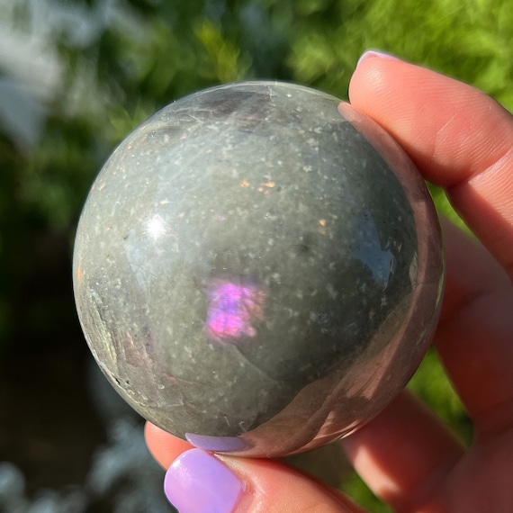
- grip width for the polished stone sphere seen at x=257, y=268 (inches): 2.2
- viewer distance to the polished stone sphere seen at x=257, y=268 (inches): 5.3
